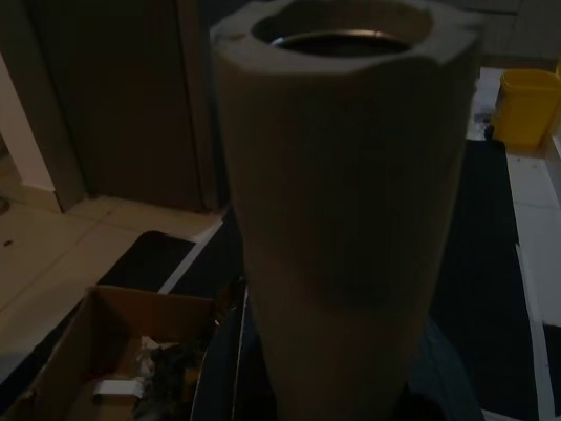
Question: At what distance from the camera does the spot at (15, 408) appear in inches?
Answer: about 27.7 inches

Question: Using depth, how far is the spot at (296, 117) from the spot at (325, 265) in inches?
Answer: about 0.9 inches

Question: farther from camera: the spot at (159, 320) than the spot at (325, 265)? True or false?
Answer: true

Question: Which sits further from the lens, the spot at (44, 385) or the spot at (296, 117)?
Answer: the spot at (44, 385)

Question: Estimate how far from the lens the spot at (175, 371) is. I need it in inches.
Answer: about 32.1 inches

